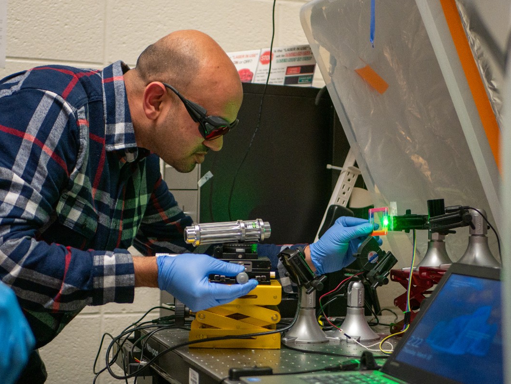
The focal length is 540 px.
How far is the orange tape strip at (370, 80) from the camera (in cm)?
123.5
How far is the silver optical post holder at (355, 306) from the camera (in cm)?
107.8
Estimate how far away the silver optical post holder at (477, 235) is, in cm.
94.6
